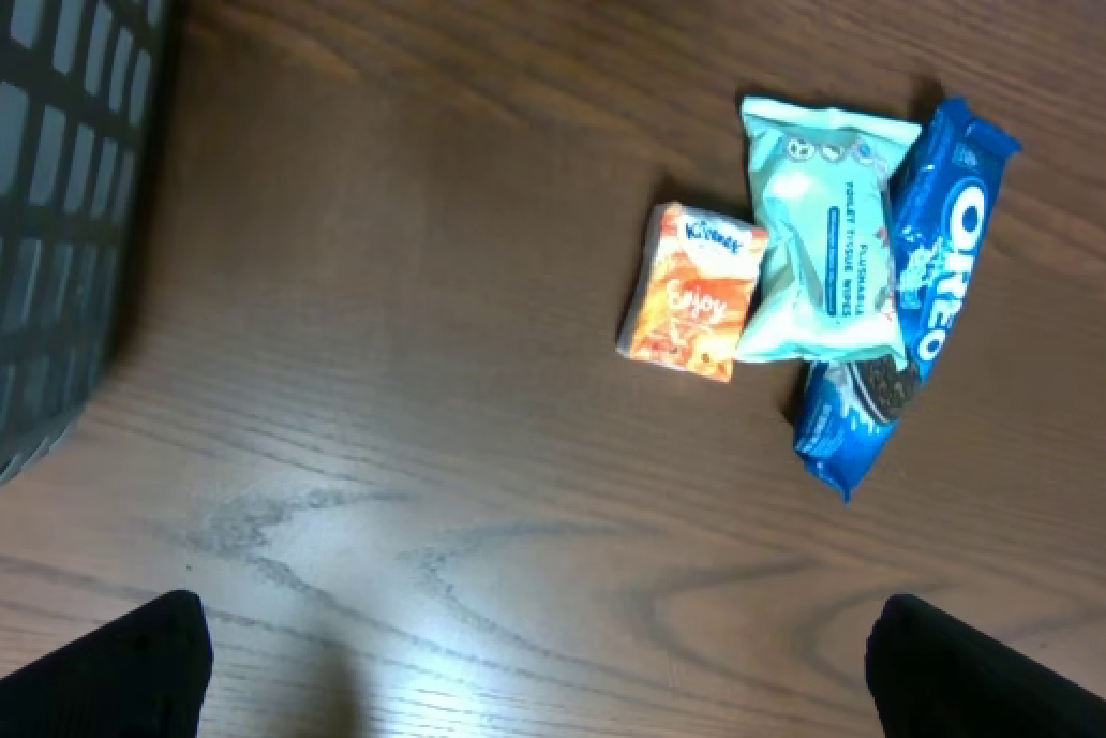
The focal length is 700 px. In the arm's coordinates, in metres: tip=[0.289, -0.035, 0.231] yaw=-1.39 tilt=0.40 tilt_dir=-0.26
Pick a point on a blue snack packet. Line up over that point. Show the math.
Blue snack packet: at (860, 393)
Where the gripper would land: (441, 408)
Gap right in the picture ≈ 0.198 m
Gap up in the picture ≈ 0.010 m
Picture right, in the arm's axes = (cos(yaw), sin(yaw)) = (cos(-1.39), sin(-1.39)) = (0.180, -0.984)
Picture up, in the arm's axes = (-sin(yaw), cos(yaw)) = (0.984, 0.180)
Move = gap right × picture right + gap up × picture up = 0.198 × (0.180, -0.984) + 0.010 × (0.984, 0.180) = (0.045, -0.193) m
New position = tip + move = (0.289, -0.035) + (0.045, -0.193) = (0.334, -0.228) m
Length of the move = √(0.045² + (-0.193)²) = 0.198 m
Lined up before the move (within 0.02 m)? 0.198 ≥ 0.02, so no
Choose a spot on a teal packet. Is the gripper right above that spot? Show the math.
Teal packet: at (826, 153)
Where the gripper would land: (441, 408)
Gap right in the picture ≈ 0.168 m
Gap up in the picture ≈ 0.119 m
Picture right, in the arm's axes = (cos(yaw), sin(yaw)) = (cos(-1.39), sin(-1.39)) = (0.180, -0.984)
Picture up, in the arm's axes = (-sin(yaw), cos(yaw)) = (0.984, 0.180)
Move = gap right × picture right + gap up × picture up = 0.168 × (0.180, -0.984) + 0.119 × (0.984, 0.180) = (0.147, -0.144) m
New position = tip + move = (0.289, -0.035) + (0.147, -0.144) = (0.436, -0.179) m
Length of the move = √(0.147² + (-0.144)²) = 0.206 m
Lined up (within 0.02 m)? 0.206 ≥ 0.02, so no
